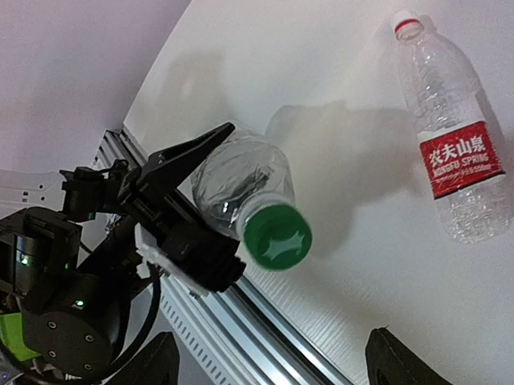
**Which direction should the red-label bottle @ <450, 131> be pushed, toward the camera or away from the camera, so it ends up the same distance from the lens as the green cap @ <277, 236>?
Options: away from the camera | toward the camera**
toward the camera

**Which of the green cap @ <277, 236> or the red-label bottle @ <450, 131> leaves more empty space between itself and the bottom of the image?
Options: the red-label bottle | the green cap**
the red-label bottle

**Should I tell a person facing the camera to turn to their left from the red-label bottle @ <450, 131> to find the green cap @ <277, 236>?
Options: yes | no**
no

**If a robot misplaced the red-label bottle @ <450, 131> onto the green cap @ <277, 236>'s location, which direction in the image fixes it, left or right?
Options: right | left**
right

